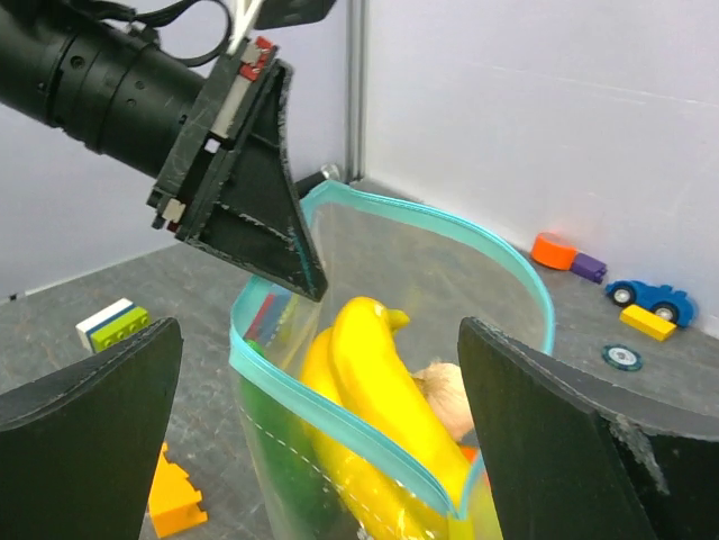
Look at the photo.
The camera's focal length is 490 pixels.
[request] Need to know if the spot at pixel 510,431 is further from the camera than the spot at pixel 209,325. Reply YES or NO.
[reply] NO
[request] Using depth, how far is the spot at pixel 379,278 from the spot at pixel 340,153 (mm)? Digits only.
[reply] 733
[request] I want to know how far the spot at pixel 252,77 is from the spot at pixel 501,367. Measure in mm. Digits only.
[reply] 168
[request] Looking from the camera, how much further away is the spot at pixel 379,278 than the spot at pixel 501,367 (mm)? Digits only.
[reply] 180
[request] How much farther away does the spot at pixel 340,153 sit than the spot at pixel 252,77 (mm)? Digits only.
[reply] 772
